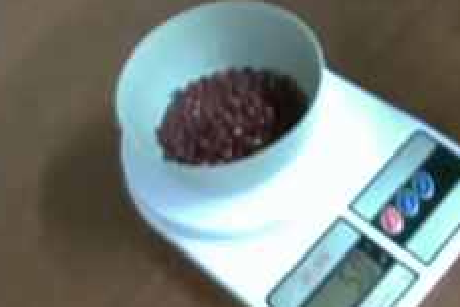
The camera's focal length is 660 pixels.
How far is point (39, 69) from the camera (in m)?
0.541
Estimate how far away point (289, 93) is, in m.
0.395
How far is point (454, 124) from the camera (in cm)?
41.8
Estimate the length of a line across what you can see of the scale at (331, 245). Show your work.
Physical size ≈ 15.4 cm
Edges: (221, 283), (377, 98)
Apparent size = √((377 - 221)² + (283 - 98)²) = 242 px
